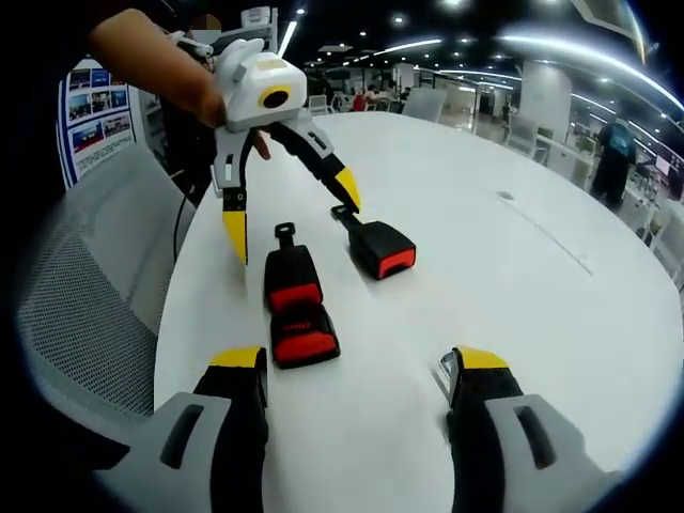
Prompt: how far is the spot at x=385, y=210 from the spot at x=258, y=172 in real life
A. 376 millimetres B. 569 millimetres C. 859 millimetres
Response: A. 376 millimetres

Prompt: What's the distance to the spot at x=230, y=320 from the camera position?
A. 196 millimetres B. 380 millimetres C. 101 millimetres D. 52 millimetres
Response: A. 196 millimetres

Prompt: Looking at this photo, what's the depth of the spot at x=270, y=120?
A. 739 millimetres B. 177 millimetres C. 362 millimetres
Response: B. 177 millimetres

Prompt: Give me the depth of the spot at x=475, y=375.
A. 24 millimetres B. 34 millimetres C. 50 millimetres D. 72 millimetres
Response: D. 72 millimetres

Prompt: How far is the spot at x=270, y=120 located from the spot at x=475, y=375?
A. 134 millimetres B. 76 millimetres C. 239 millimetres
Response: C. 239 millimetres

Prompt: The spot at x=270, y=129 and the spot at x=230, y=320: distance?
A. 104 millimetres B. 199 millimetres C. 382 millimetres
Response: B. 199 millimetres

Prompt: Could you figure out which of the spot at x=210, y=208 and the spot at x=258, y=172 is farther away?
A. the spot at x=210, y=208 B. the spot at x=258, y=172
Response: B. the spot at x=258, y=172

